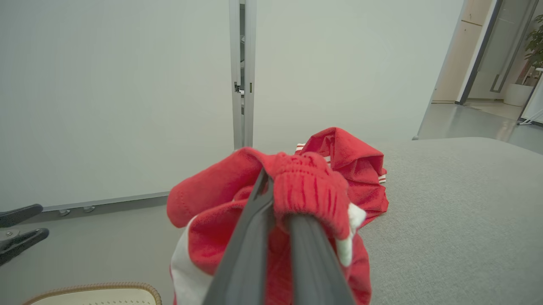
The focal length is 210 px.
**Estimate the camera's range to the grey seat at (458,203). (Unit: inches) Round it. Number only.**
15

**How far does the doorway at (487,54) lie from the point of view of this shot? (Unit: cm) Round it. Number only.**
281

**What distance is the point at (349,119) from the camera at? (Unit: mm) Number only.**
936

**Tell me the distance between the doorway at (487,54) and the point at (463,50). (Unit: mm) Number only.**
649

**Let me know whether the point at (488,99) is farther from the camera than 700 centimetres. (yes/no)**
No.

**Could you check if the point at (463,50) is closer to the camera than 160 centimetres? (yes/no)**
No.

